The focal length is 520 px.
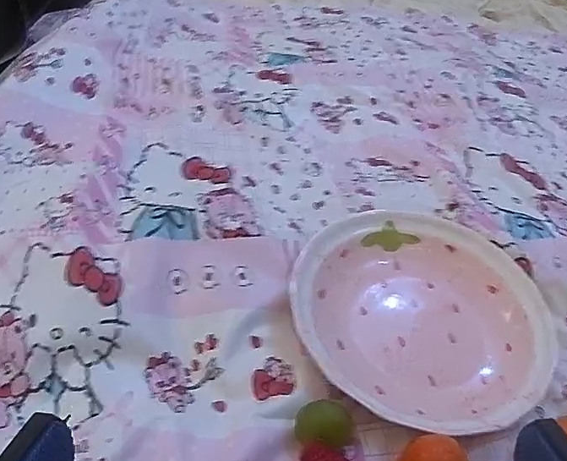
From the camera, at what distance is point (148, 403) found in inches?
11.25

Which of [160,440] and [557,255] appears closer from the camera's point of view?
[160,440]

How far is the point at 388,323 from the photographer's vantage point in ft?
1.204

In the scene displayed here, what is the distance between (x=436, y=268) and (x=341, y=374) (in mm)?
149

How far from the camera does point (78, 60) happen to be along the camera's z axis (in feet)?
1.591

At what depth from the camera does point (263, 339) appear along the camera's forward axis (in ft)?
1.099

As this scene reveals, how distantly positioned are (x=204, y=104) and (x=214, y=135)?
54 mm

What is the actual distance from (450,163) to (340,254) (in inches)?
7.67

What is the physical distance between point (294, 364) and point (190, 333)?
7.0 centimetres

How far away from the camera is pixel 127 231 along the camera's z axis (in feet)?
1.200

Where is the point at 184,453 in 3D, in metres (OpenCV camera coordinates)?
(-0.053, 0.118, 0.256)

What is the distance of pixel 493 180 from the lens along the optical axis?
1.618ft

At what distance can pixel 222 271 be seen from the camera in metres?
0.362

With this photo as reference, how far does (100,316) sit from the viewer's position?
12.32 inches

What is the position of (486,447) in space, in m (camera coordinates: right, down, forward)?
(0.129, 0.136, 0.291)

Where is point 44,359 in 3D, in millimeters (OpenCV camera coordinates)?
(-148, 77, 290)

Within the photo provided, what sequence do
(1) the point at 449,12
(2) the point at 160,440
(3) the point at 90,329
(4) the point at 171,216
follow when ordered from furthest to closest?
1. (1) the point at 449,12
2. (4) the point at 171,216
3. (3) the point at 90,329
4. (2) the point at 160,440

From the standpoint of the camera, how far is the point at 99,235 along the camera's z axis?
356 millimetres

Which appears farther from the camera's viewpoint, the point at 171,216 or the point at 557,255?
the point at 557,255

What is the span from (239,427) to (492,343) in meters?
0.202

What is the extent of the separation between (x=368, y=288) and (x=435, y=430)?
0.445ft

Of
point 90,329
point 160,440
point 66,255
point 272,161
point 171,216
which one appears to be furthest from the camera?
point 272,161

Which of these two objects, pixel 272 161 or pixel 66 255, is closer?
pixel 66 255
